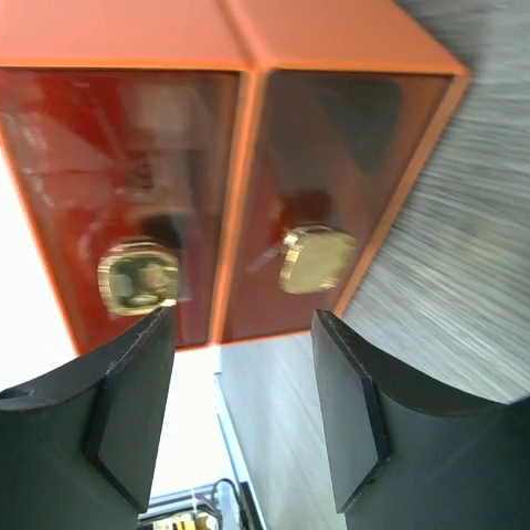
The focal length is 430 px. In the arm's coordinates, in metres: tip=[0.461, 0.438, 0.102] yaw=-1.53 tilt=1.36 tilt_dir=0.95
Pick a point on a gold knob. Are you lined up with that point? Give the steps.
Gold knob: at (139, 271)
Where the gripper would land if lowered vertically: (438, 299)
Gap right in the picture ~ -0.023 m
Gap up in the picture ~ 0.012 m
Picture right, in the arm's axes = (cos(yaw), sin(yaw)) = (cos(-1.53), sin(-1.53)) = (0.041, -0.999)
Picture up, in the arm's axes = (-sin(yaw), cos(yaw)) = (0.999, 0.041)
Move = gap right * picture right + gap up * picture up = -0.023 * (0.041, -0.999) + 0.012 * (0.999, 0.041) = (0.011, 0.023) m
New position = tip + move = (0.461, 0.438) + (0.011, 0.023) = (0.472, 0.461) m
Length of the move = sqrt(0.011**2 + 0.023**2) = 0.025 m
Lined up (within 0.02 m)? 0.025 >= 0.02, so no
